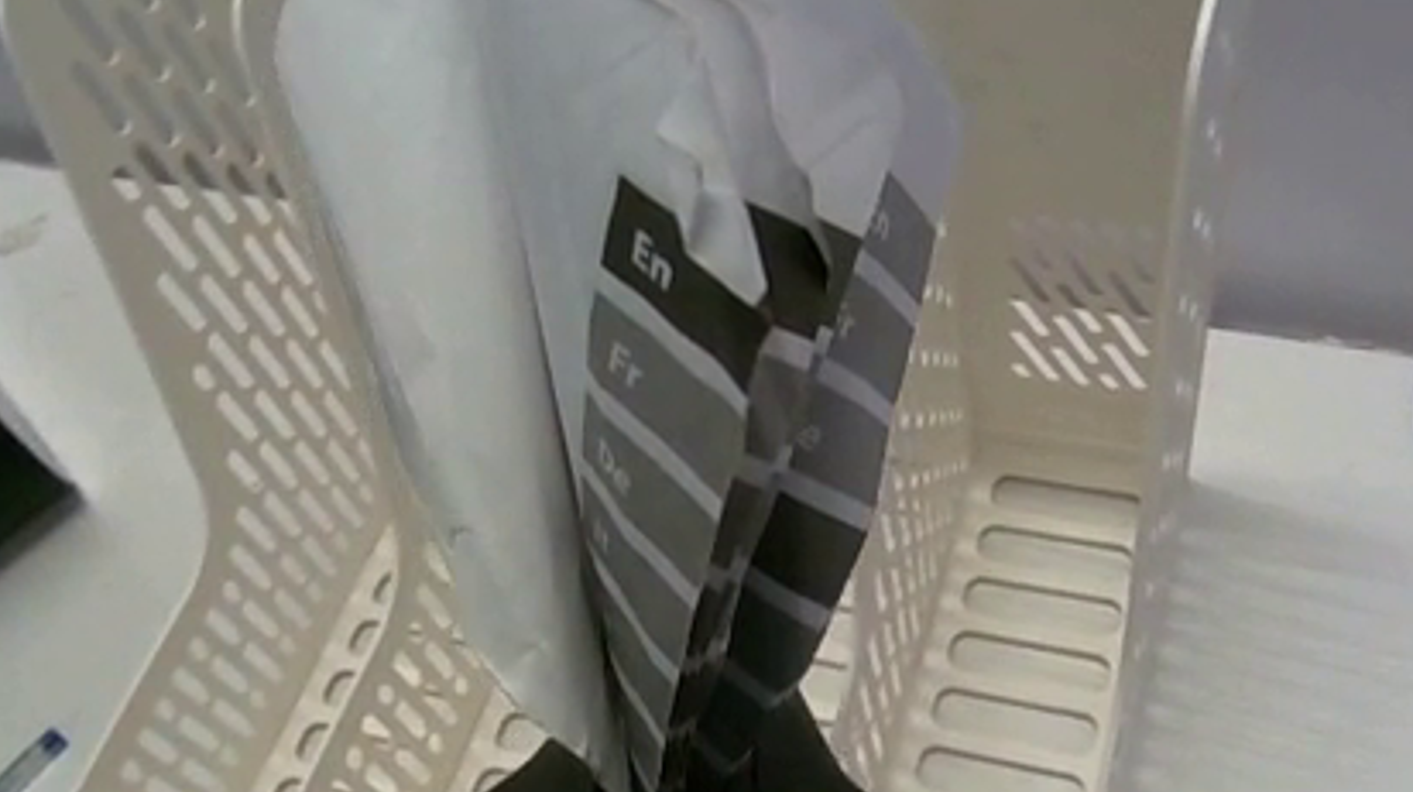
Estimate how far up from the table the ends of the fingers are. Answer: 32.6 cm.
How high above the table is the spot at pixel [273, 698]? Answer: 1.8 cm.
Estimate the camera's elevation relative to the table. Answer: 45.8 cm.
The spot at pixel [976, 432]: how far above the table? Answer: 2.3 cm.
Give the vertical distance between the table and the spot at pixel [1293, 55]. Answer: 13.0 cm.
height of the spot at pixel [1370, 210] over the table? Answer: 6.4 cm.
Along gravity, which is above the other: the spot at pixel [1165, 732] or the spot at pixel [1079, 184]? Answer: The spot at pixel [1079, 184].
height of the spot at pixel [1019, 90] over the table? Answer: 19.3 cm.
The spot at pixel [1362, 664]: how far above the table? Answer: 0.0 cm.
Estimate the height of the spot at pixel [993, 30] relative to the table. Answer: 21.5 cm.
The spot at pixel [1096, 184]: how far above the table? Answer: 15.8 cm.
